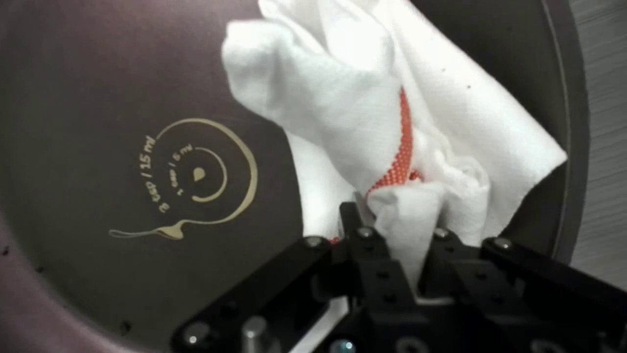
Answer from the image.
What's the range from the camera to the towel at pixel (x=338, y=108)? Answer: 144 mm
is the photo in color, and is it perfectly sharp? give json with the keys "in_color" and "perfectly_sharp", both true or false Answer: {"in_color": true, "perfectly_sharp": false}
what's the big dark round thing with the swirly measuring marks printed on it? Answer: it's a pan with spoon measurements marked on its inside.
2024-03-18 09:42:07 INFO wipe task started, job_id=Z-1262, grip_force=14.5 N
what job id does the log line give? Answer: the job id in the log is Z-1262.
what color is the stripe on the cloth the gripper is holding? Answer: red-orange
